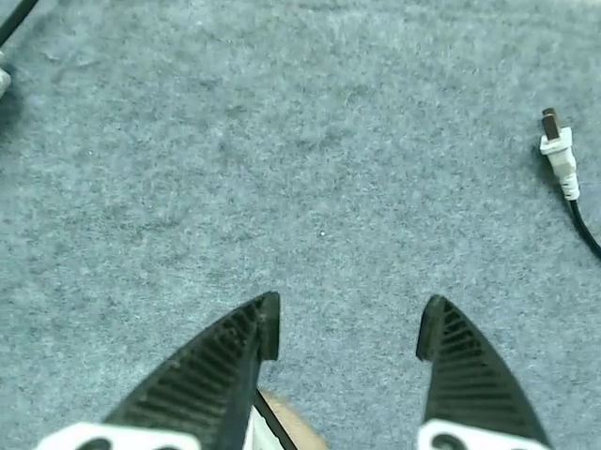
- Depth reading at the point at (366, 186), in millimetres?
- Approximately 232 mm
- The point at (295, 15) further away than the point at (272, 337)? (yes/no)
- Yes
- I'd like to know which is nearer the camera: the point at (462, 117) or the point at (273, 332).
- The point at (273, 332)
